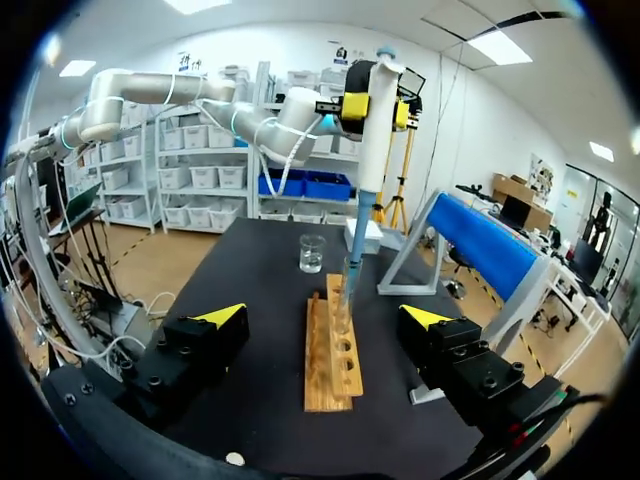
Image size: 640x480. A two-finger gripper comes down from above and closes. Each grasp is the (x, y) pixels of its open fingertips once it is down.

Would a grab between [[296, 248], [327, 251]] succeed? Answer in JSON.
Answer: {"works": true}

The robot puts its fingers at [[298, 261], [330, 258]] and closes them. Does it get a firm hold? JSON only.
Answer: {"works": false, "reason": "slips"}

